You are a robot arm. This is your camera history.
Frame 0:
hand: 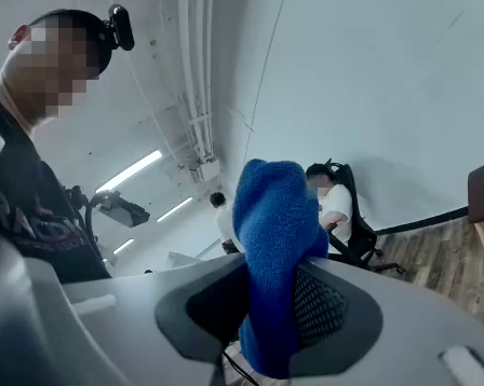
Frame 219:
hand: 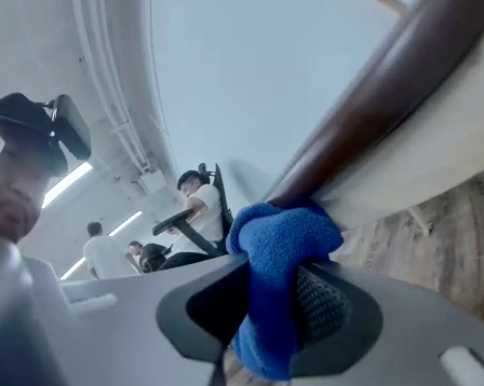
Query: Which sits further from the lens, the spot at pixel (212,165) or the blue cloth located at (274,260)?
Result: The spot at pixel (212,165)
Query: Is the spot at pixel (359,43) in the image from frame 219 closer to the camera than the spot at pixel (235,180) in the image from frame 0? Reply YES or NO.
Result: YES
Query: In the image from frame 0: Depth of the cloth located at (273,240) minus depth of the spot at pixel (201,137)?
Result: -106.1 inches
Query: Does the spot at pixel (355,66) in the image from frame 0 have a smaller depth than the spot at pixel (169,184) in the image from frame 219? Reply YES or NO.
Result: YES
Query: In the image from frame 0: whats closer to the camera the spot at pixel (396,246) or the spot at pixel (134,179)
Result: The spot at pixel (396,246)
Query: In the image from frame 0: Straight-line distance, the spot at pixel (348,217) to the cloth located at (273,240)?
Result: 42.5 inches
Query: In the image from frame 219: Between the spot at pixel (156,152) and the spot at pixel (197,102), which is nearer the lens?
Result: The spot at pixel (197,102)
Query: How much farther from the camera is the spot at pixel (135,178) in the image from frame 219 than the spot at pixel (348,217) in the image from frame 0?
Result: 110.3 inches
